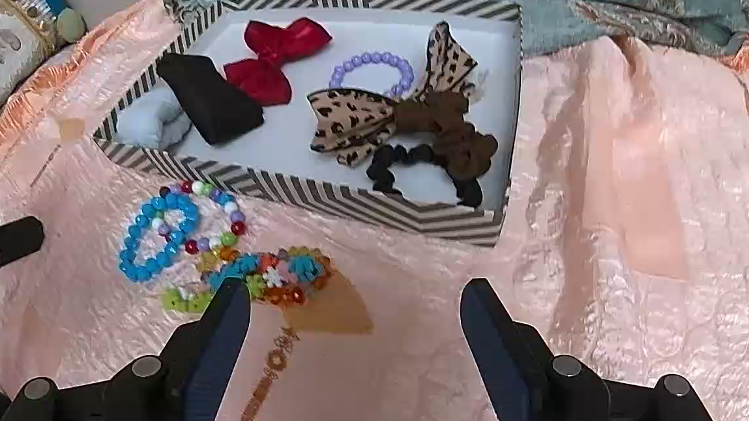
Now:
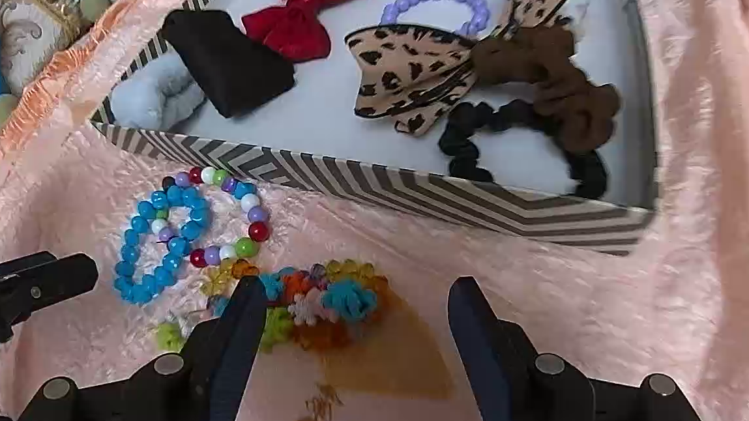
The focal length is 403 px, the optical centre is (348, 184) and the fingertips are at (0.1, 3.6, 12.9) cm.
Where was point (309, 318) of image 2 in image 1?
[277, 282]
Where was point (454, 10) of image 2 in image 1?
[388, 72]
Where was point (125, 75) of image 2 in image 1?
[124, 101]
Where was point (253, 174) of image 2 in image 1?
[233, 187]
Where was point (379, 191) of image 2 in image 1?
[326, 201]
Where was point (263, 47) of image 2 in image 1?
[240, 91]
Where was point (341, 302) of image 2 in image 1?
[300, 267]
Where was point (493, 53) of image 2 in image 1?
[408, 111]
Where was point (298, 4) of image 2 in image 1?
[268, 58]
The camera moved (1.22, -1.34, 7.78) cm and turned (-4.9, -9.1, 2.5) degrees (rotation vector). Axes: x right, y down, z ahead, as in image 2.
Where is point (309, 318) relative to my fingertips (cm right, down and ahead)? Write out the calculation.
Match in image 1: (277, 282)
Lens distortion: small
Corrected for the turn = (277, 282) rotated by (4.9, 9.1, -2.5) degrees = (346, 247)
Disparity in y = 247 − 318 = -71 px
Pixels from centre = 247 − 184 = 63 px
Depth = (focal length × move down − pixels from centre × move ahead) / disparity = (403 × (-1.34) − 63 × 7.78) / (-71) = (-540.02 − 490.14) / (-71) = -1030.16 / (-71) = 14.5 cm
Right of the camera ≈ -1.5 cm
Down from the camera ≈ 5.0 cm
Offset = (right, down, depth) − fingertips = (-1.5, 5.0, 14.5) − (0.1, 3.6, 12.9) = (-1.6, 1.4, 1.6) cm
Between the fingers? maybe
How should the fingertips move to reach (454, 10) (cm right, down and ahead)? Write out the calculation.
Match in image 1: (388, 72)
Lens distortion: too large to triangulate
Estimated depth ≈ 22.9 cm
Right of the camera ≈ 6.6 cm
Down from the camera ≈ -11.0 cm
Offset = (right, down, depth) − fingertips = (6.6, -11.0, 22.9) − (0.1, 3.6, 12.9) = (6.5, -14.6, 10.0) cm
Between the fingers? no
